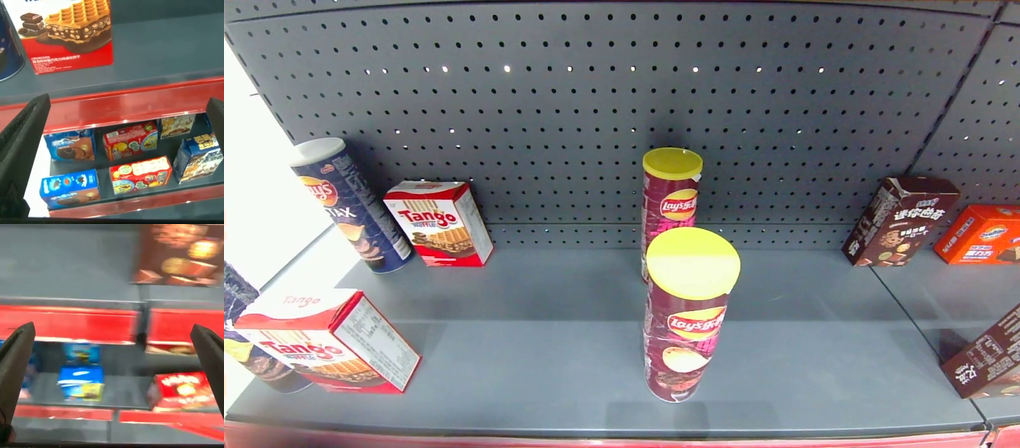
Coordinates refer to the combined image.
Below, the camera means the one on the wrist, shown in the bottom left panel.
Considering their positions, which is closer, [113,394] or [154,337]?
[154,337]

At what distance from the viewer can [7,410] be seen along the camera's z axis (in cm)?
8.3

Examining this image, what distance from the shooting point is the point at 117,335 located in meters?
0.227

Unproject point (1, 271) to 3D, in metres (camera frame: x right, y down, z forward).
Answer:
(-0.133, -0.078, 0.236)

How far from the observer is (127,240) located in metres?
0.281

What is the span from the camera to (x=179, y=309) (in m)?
0.215

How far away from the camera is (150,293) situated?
22.2 cm

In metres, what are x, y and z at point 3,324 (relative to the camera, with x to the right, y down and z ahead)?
(-0.119, -0.013, 0.216)

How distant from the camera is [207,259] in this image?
7.93 inches

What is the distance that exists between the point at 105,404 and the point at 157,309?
41.9 centimetres

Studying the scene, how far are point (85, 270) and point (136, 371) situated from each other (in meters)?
0.436

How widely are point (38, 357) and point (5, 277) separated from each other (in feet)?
1.397

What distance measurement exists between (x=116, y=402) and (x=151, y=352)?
0.192m

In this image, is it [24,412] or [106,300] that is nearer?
[106,300]

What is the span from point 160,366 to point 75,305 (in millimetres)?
474

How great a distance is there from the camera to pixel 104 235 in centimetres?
28.5

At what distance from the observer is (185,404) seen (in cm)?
52.0

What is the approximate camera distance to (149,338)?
231 millimetres

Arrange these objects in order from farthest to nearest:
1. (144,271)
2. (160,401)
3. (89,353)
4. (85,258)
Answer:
(89,353) → (160,401) → (85,258) → (144,271)

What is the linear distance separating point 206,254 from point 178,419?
494 millimetres

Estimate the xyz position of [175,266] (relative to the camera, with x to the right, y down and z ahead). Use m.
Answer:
(0.063, -0.071, 0.208)

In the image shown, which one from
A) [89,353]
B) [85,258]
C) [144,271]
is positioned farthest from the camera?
[89,353]

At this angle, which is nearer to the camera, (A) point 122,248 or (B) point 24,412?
(A) point 122,248
